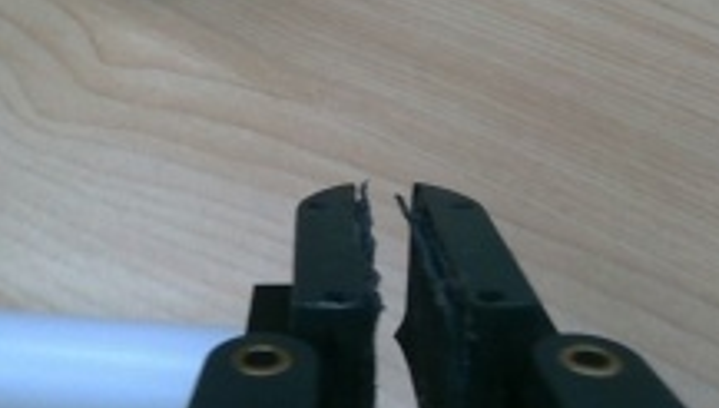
Determine whether the surface at (140, 373) or the surface at (187, 210) is closer to the camera.
the surface at (140, 373)

The surface at (402, 31) and the surface at (41, 353): distance, in meters?
approx. 0.134 m

The surface at (402, 31) vs the surface at (41, 353), which is nearer the lens?
the surface at (41, 353)

distance from camera to the surface at (342, 8), in meters?
approx. 0.222 m

Say how far the surface at (48, 87) is from the surface at (366, 28). Report lengths in meters.
approx. 0.097 m

What's the distance from my viewpoint to the surface at (48, 87), in meters?
approx. 0.210 m

Tell me the distance from the viewpoint to the surface at (366, 28). Report lengths in meters.
approx. 0.217 m

